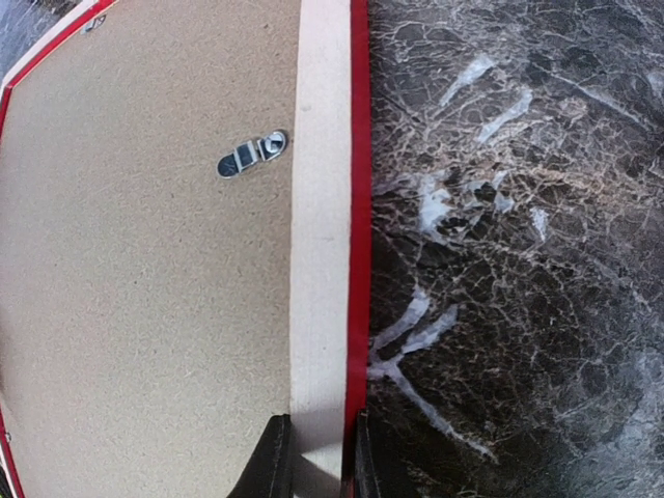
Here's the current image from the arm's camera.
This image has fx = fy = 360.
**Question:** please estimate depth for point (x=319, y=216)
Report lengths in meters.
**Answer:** 0.091 m

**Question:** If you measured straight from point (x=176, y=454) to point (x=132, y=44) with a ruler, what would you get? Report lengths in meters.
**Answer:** 0.188 m

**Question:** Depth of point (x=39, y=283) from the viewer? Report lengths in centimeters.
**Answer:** 15.5 cm

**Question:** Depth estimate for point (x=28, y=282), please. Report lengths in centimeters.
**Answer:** 16.1 cm

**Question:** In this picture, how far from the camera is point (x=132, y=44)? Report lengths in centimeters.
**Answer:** 13.9 cm

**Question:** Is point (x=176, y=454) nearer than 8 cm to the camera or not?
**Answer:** No

